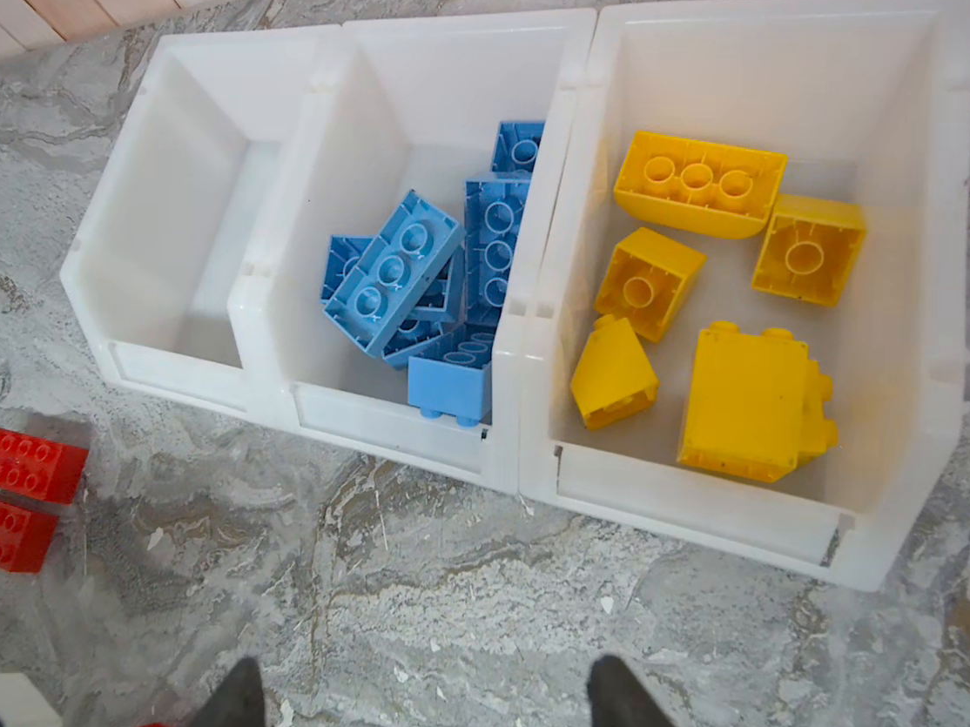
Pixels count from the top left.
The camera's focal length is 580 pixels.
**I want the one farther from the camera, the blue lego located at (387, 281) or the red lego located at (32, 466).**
the red lego

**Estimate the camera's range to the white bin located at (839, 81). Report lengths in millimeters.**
around 219 mm

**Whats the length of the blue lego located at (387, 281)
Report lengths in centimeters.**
around 6.4 cm

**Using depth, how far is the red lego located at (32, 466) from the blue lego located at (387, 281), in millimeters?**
around 251 mm

